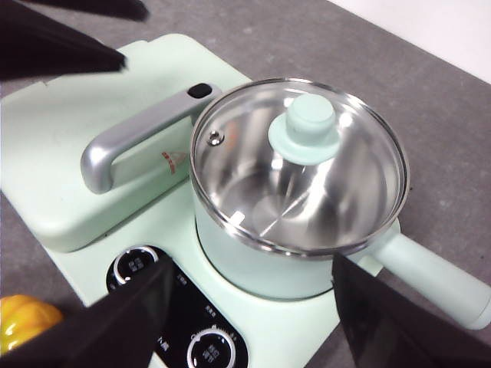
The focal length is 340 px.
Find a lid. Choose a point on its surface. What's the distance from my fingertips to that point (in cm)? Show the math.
Where the fingertips would meet: pixel (254, 265), depth ≈ 12.3 cm
Lid: pixel (288, 183), depth ≈ 28.0 cm
Ahead = object depth - fingertip depth = 28.0 - 12.3 = 15.7 cm
Right of the fingertips ≈ 2.9 cm
Down from the fingertips ≈ -2.9 cm
Distance = √(ahead² + right² + down²) = √(15.7² + 2.9² + (-2.9)²) = 16.2 cm
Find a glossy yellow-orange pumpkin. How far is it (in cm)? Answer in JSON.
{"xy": [26, 316], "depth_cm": 25.6}
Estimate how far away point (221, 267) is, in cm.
27.3
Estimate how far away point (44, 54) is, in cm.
12.0
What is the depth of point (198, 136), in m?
0.253
